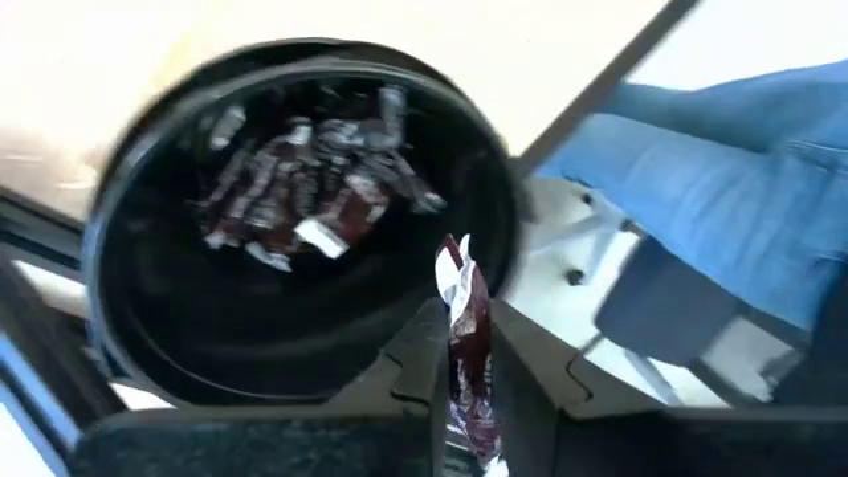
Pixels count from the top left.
The straight-line distance between the gripper tips and the black basket @ (160, 333) is ten centimetres.
The z-distance from the camera to the wrapper @ (457, 270) is eleven centimetres.
The up/down offset of the wrapper @ (457, 270) from the tool axis, in the gripper's own frame, is one centimetre up.
